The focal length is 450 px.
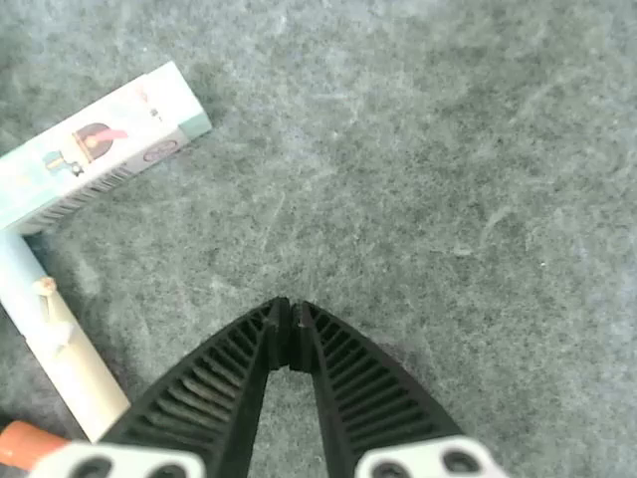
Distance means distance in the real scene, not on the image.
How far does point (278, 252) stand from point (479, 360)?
62mm

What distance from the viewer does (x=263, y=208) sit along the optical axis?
124mm

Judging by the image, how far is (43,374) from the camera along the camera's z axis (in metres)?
0.118

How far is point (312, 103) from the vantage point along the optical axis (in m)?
0.126

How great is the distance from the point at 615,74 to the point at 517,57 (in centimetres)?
2.9

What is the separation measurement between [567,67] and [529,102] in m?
0.016

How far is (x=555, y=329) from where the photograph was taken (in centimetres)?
12.4

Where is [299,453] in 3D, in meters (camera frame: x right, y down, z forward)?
(-0.008, 0.056, 0.119)

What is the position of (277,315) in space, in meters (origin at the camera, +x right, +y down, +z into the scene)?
(-0.013, 0.018, 0.109)

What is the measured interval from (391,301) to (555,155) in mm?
62

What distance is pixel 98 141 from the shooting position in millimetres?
110

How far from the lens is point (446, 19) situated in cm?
12.9

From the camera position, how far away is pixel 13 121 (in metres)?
0.123

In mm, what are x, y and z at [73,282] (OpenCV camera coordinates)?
(-68, 11, 121)

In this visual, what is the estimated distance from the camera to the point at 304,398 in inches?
4.73

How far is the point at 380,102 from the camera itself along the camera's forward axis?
0.417 ft

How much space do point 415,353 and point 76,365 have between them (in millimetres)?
87

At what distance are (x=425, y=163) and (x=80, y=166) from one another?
89 millimetres
